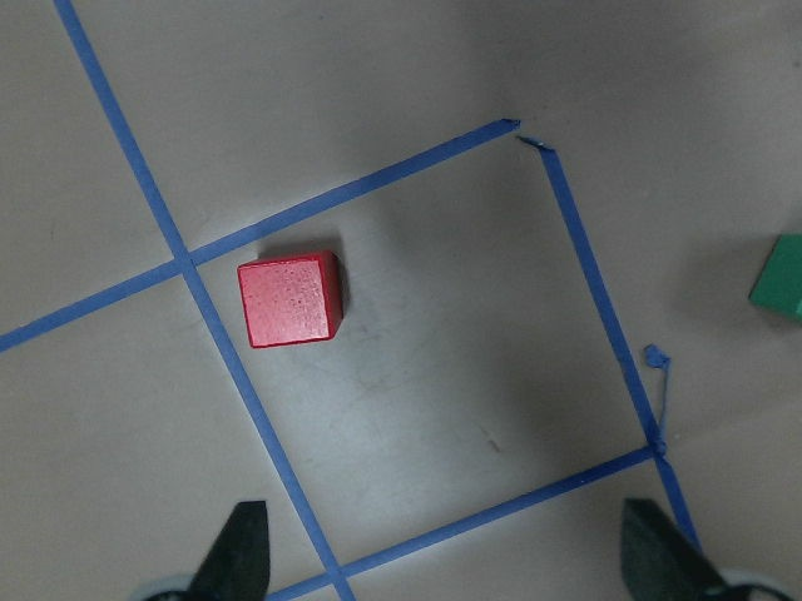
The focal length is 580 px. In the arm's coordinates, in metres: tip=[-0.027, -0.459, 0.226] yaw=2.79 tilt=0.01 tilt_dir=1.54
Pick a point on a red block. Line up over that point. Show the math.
Red block: pixel (291, 293)
Spot straight below the gripper: (424, 347)
Error right in the image ~ -0.076 m
Error up in the image ~ 0.042 m
Image right, in the arm's axes = (cos(yaw), sin(yaw)) = (cos(2.79), sin(2.79)) = (-0.939, 0.344)
Image up, in the arm's axes = (-sin(yaw), cos(yaw)) = (-0.344, -0.939)
Move = error right * image right + error up * image up = -0.076 * (-0.939, 0.344) + 0.042 * (-0.344, -0.939) = (0.057, -0.066) m
Target = tip + move = (-0.027, -0.459) + (0.057, -0.066) = (0.030, -0.525) m
Length of the move = sqrt(0.057**2 + (-0.066)**2) = 0.087 m
Lined up before moving (within 0.02 m)? 0.087 >= 0.02, so no
